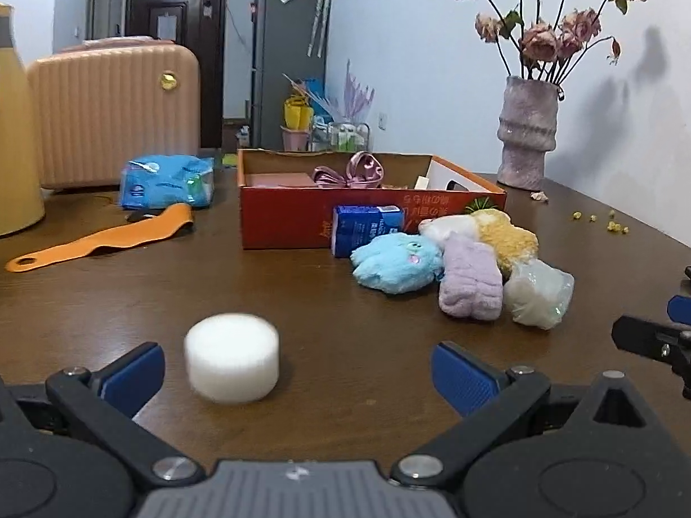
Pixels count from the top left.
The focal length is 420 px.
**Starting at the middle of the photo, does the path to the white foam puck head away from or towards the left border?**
towards

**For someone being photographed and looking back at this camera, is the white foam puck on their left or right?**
right

